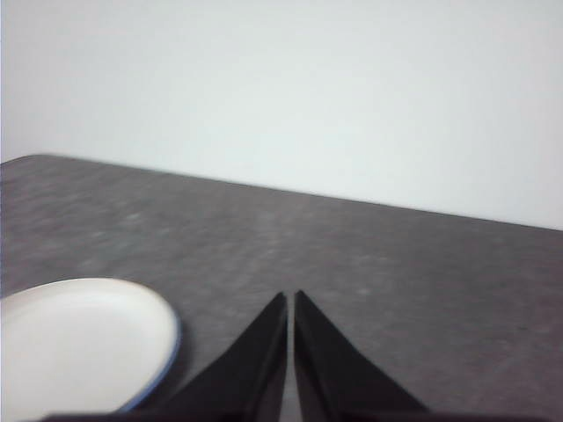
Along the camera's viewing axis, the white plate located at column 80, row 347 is 411 mm out.
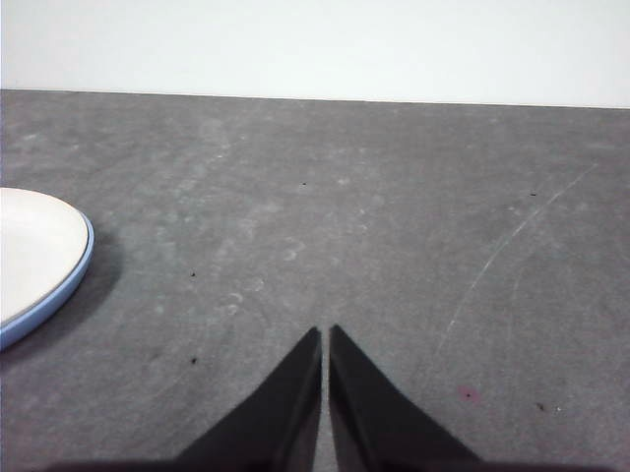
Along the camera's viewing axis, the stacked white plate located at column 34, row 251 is 341 mm out.
